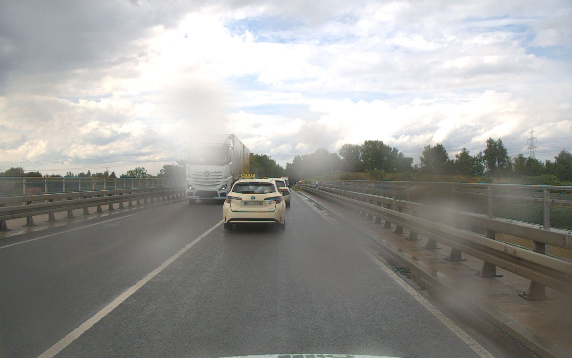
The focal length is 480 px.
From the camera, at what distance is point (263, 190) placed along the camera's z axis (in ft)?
42.7

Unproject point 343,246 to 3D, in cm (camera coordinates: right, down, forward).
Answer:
(118, 148, 1062)

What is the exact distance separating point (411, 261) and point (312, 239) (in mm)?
3507

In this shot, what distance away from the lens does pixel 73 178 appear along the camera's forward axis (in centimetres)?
2390

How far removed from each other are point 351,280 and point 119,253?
4.66 meters

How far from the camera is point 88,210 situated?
17701mm

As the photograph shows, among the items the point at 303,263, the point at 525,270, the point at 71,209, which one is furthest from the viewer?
the point at 71,209

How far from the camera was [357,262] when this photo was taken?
347 inches

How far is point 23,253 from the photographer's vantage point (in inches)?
366

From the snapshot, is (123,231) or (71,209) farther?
(71,209)

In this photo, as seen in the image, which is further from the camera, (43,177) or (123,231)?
(43,177)

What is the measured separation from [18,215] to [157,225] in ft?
12.7

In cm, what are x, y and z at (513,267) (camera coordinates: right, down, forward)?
(270, 106, 583)

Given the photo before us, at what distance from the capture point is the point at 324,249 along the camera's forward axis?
10121 mm

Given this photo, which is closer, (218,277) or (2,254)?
(218,277)

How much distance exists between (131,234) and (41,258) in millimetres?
3720

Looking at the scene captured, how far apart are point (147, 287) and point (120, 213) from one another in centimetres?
1308

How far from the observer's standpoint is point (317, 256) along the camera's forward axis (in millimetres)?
9313

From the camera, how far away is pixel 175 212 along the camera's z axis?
20.4m

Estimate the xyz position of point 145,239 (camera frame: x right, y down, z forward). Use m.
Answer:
(-3.44, 1.43, 11.41)

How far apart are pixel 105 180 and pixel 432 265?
24.5 meters

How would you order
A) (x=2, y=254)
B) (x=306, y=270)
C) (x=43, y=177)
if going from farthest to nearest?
(x=43, y=177)
(x=2, y=254)
(x=306, y=270)

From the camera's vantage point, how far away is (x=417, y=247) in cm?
971
